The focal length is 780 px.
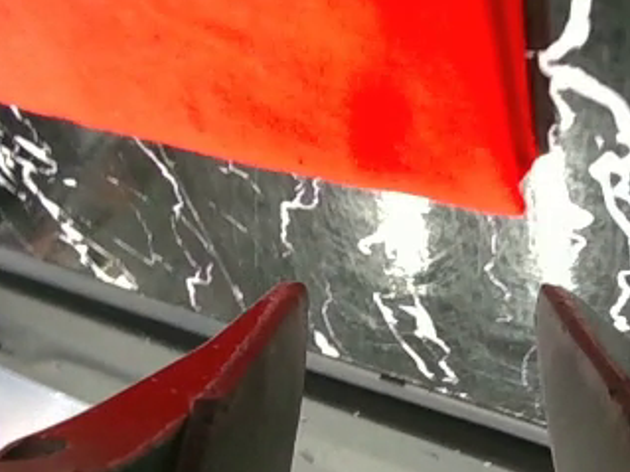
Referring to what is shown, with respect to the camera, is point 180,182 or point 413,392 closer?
point 180,182

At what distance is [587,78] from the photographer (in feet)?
0.46

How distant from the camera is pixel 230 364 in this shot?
0.10 metres

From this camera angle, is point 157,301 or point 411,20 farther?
point 157,301

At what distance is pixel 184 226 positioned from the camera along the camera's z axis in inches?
10.63

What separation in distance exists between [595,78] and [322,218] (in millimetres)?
101

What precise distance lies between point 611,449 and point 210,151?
13.8cm

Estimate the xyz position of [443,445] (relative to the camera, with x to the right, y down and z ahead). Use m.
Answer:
(0.049, 0.080, 0.296)

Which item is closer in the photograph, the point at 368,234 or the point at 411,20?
the point at 411,20

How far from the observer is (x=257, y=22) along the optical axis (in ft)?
0.54

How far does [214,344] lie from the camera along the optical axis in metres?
0.11

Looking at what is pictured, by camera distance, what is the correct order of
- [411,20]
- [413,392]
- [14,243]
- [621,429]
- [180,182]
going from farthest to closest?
[14,243] → [413,392] → [180,182] → [411,20] → [621,429]

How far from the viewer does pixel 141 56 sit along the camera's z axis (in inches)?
7.55

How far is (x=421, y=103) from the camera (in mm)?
158

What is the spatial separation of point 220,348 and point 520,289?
0.11 metres

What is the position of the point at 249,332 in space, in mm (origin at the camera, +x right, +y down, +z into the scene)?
(-9, 14, 117)

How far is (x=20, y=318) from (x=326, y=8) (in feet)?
1.15

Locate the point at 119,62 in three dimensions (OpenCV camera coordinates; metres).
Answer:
(-0.048, -0.043, 0.198)

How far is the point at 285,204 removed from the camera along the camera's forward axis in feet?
0.75

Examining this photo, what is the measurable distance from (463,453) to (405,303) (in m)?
0.09

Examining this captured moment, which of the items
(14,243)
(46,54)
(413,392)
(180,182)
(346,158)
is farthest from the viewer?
(14,243)

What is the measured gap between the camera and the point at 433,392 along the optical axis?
272mm
